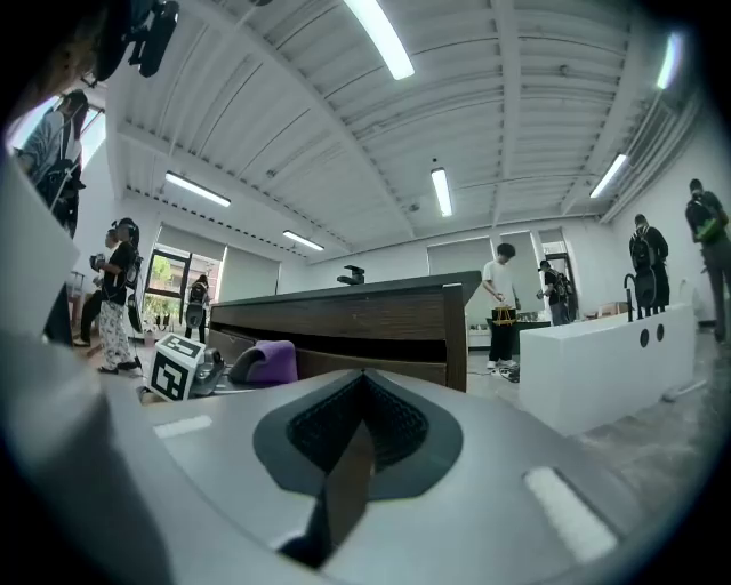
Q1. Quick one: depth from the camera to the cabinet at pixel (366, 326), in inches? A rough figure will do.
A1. 8

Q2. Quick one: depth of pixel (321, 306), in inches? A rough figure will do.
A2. 9

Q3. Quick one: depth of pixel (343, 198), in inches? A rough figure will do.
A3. 120

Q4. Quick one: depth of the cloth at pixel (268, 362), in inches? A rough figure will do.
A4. 7

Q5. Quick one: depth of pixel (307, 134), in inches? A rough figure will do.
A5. 68

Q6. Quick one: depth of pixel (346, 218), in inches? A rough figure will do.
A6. 147

